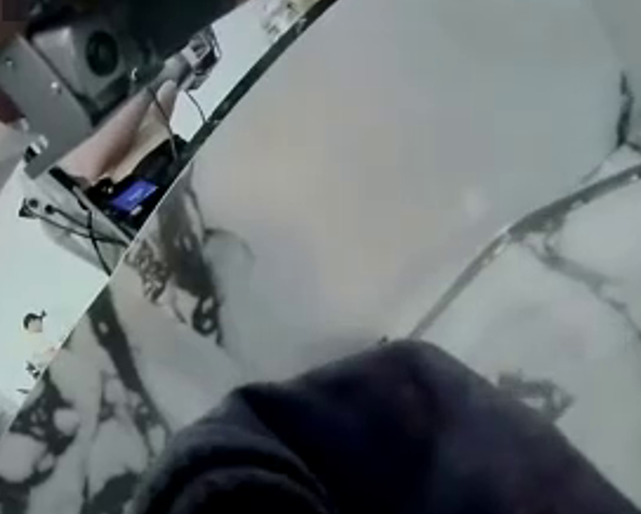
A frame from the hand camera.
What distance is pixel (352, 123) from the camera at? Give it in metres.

0.192m

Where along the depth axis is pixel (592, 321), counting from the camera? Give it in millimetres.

145mm

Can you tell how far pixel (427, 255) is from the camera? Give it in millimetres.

222mm

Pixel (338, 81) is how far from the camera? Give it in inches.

7.2in

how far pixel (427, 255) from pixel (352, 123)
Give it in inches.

3.5in

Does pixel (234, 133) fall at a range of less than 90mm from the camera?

no

